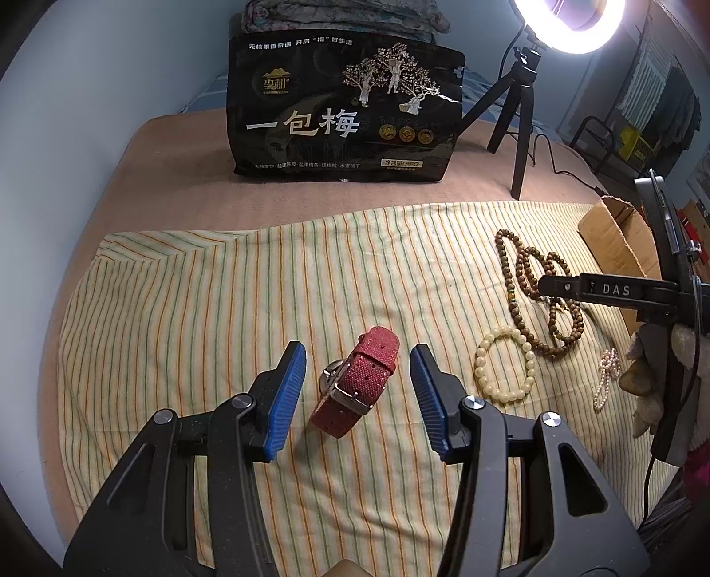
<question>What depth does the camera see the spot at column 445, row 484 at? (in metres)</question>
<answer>Close to 0.131 m.</answer>
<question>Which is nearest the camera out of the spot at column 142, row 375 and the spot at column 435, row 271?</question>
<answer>The spot at column 142, row 375 is closest.</answer>
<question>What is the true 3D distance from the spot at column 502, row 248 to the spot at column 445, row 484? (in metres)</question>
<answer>Around 0.212 m.</answer>
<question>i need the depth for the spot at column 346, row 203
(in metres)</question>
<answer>It's about 0.253 m away.</answer>
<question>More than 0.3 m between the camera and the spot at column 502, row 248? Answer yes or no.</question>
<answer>no</answer>
